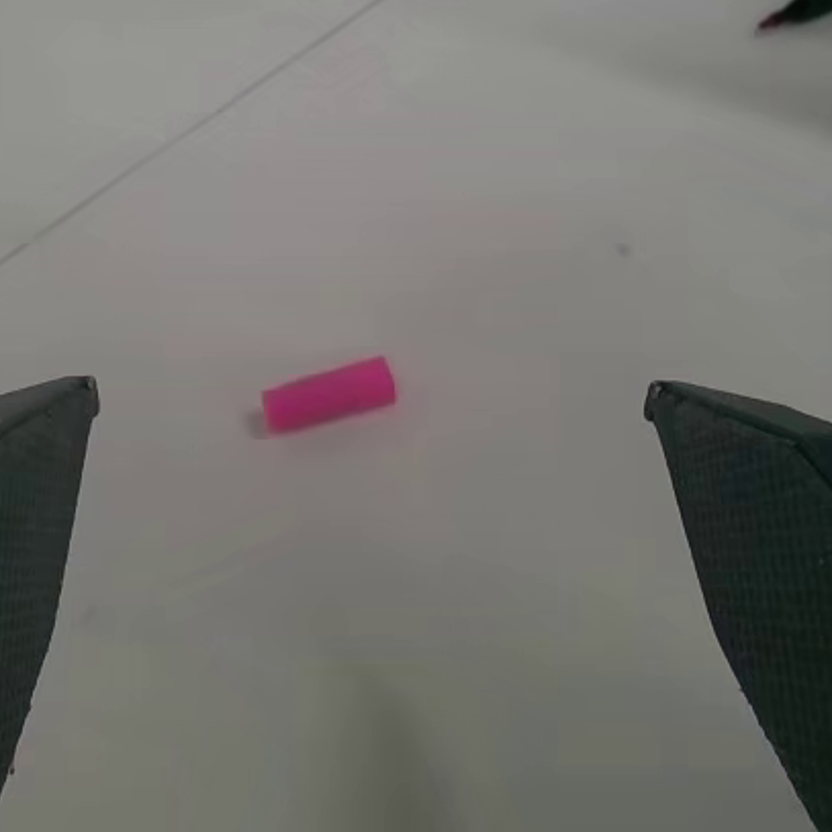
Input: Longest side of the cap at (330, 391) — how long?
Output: 3.1 centimetres.
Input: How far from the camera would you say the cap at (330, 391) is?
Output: 18.9 centimetres.
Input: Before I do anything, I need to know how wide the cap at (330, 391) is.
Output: 1.2 centimetres.
